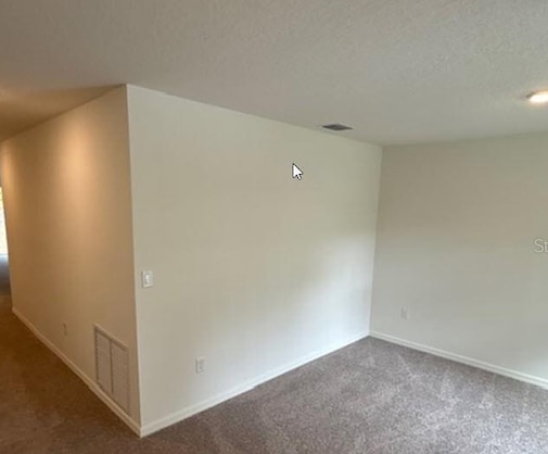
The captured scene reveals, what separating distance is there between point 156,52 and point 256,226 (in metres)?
1.60

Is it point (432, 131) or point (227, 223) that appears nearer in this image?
point (227, 223)

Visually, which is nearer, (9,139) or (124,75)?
(124,75)

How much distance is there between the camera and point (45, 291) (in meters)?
3.74

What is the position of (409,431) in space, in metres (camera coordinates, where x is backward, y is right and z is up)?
(-2.56, 0.99, -1.50)

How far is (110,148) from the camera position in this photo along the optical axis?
2.41m

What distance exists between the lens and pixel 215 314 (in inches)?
110

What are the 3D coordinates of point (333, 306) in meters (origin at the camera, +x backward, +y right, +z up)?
(-3.94, 0.66, -0.89)

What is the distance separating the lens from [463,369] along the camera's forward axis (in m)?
3.60

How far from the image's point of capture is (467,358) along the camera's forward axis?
3736 mm

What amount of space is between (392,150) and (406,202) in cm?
63

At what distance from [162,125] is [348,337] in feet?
10.3

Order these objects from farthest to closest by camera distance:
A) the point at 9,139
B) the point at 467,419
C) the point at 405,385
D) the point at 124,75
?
the point at 9,139, the point at 405,385, the point at 467,419, the point at 124,75

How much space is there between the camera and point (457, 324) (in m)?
3.80

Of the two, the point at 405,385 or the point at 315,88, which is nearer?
the point at 315,88

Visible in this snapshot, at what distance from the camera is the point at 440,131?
132 inches

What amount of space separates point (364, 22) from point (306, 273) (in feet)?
8.17

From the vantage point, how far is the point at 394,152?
420 centimetres

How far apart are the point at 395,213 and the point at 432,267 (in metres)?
0.74

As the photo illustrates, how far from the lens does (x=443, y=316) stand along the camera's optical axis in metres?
3.88

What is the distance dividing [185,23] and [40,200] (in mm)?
2955

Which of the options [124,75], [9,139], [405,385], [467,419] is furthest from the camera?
[9,139]

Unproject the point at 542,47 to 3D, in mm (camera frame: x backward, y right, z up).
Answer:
(-1587, 1141, 761)
